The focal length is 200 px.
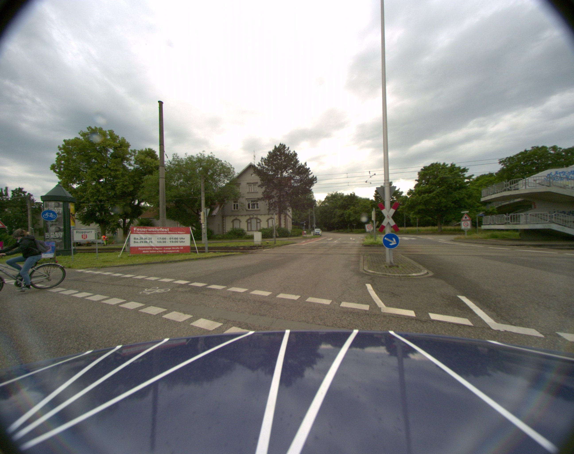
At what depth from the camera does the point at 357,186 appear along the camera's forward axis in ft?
54.3

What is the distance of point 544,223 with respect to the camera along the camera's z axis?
15.7 m

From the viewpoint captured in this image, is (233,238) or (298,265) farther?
(233,238)

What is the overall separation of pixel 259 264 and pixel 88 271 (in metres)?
7.58

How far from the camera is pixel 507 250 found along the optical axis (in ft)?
44.0

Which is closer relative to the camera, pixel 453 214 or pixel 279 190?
pixel 279 190

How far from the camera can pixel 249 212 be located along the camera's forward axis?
1608 inches

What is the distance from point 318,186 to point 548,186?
17591 millimetres

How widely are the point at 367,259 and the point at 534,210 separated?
63.7 ft

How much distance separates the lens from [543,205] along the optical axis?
17.7m

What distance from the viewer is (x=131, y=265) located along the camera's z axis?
32.6ft

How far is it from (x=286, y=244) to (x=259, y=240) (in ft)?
9.72

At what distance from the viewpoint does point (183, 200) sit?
34714 mm

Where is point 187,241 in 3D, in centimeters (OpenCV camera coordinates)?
(-685, 82, 1367)

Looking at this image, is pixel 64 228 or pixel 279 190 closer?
pixel 64 228

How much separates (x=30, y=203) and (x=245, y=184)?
4559cm

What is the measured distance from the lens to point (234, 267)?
8.98 m

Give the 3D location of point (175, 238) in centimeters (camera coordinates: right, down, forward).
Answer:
(-751, 61, 1342)

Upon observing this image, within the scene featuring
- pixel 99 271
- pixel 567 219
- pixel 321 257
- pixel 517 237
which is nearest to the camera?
pixel 99 271

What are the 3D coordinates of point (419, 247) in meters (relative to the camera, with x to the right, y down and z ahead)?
(10.90, 1.47, 16.71)

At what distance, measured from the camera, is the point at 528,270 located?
720 cm

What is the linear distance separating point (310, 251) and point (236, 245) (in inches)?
409

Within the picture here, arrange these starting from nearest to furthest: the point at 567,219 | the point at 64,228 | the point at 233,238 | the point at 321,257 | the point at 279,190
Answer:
the point at 321,257, the point at 64,228, the point at 567,219, the point at 279,190, the point at 233,238
